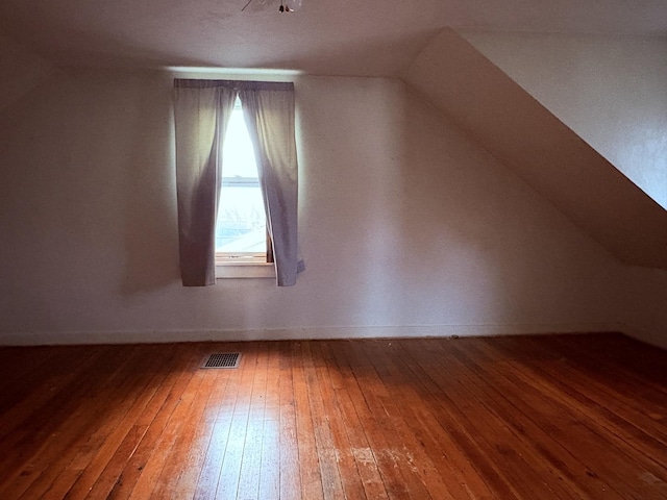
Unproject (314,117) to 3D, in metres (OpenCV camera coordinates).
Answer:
(-0.16, -1.10, 3.84)

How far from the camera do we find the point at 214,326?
3924 millimetres

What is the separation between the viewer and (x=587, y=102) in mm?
2871

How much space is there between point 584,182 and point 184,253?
3.04 m

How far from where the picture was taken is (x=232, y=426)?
243 cm

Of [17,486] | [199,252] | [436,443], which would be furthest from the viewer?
[199,252]

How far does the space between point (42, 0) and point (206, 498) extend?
2574 mm

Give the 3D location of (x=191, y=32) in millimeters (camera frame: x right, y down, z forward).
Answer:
(-885, -1352, 2902)

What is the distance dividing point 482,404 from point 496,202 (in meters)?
1.95

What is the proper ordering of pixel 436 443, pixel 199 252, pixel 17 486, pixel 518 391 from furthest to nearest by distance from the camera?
1. pixel 199 252
2. pixel 518 391
3. pixel 436 443
4. pixel 17 486

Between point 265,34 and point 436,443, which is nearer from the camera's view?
point 436,443

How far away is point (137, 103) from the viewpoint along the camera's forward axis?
3.69 metres

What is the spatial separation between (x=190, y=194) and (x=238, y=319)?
1105mm

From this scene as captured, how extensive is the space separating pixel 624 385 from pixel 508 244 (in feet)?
4.79

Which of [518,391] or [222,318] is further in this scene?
[222,318]

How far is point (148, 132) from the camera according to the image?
372cm

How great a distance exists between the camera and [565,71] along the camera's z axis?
2869 mm

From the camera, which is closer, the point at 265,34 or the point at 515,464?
the point at 515,464

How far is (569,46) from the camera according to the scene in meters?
2.87

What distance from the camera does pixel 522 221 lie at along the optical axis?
408cm

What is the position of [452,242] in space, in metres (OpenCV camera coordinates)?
(1.03, -0.07, 4.04)

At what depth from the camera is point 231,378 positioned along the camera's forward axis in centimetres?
310

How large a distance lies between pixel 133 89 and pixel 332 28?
1.79 metres
